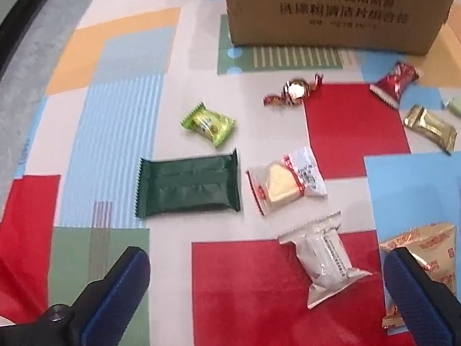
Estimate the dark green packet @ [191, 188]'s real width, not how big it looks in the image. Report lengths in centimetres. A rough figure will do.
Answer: 5 cm.
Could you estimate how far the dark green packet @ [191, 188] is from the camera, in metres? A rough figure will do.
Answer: 0.25 m.
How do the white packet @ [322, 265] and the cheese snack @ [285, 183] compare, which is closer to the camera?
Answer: The white packet.
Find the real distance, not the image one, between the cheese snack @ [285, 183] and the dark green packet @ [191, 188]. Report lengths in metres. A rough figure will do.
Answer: 0.08 m.
